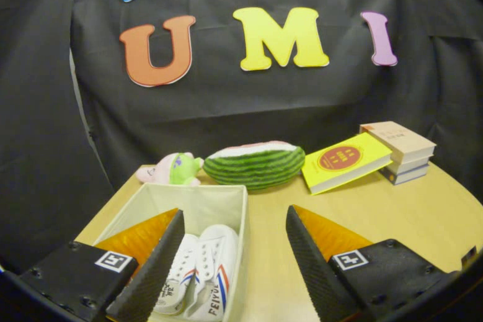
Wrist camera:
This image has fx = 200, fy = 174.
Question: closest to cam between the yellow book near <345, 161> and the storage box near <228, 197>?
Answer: storage box

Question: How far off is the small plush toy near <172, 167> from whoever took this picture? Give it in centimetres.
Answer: 54.4

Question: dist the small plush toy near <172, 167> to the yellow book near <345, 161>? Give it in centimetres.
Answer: 50.6

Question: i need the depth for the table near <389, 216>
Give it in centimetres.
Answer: 34.4

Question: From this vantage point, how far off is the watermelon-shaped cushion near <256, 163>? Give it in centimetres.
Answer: 51.5

